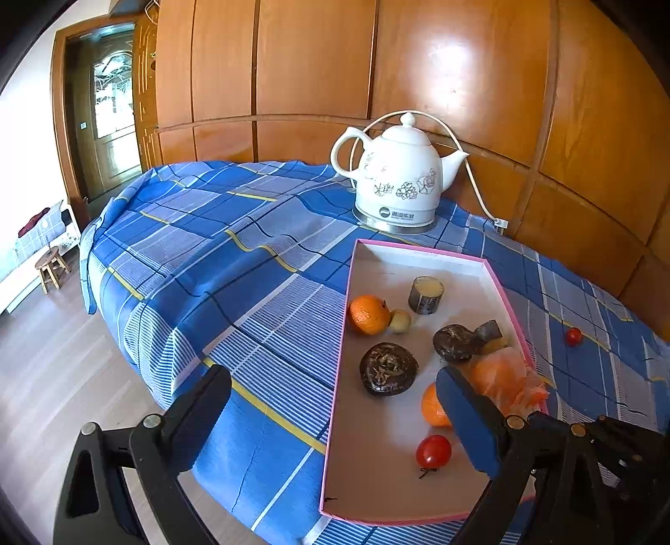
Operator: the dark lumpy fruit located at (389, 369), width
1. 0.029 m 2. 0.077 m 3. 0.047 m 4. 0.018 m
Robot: 3.
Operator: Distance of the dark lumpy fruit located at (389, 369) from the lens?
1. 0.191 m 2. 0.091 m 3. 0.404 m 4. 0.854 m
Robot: 1.
